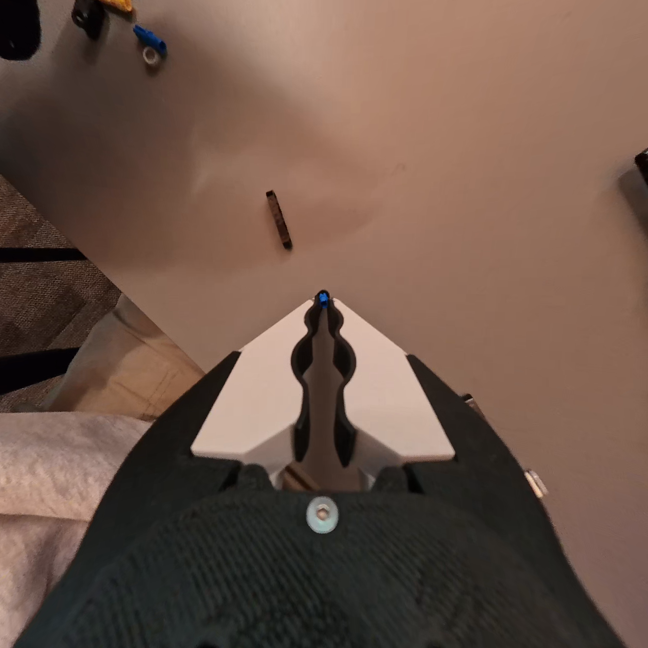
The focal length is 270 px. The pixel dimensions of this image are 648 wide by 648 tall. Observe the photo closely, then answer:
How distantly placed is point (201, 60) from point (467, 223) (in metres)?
0.16

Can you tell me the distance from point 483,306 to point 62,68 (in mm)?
263

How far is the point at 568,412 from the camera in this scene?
0.17 m

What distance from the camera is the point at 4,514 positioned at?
0.13 metres

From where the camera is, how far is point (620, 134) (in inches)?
5.36

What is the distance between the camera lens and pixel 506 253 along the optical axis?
15.3 centimetres

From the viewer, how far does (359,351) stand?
0.314ft

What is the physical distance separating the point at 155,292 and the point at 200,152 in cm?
8.6

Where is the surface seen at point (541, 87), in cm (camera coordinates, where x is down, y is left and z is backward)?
(-11.5, -10.6, -13.4)

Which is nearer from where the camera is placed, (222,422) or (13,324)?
(222,422)

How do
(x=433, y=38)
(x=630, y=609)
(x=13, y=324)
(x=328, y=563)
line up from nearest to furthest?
(x=328, y=563) < (x=433, y=38) < (x=630, y=609) < (x=13, y=324)

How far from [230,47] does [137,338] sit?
22.2 centimetres

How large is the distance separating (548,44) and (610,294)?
13.0 cm

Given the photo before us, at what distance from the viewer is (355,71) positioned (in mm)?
137

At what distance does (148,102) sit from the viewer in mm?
146

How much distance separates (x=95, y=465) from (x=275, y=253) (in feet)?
0.47

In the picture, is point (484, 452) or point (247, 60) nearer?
point (484, 452)

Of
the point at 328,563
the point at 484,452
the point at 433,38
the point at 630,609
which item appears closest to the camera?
the point at 328,563

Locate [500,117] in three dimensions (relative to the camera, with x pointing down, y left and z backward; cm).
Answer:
(-10.3, -8.9, -13.8)

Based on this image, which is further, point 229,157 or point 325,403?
point 325,403

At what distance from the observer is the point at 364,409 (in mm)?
74

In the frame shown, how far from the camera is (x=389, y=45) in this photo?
0.13 metres

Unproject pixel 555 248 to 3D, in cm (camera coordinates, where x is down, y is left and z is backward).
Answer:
(-4.1, -12.8, -15.1)
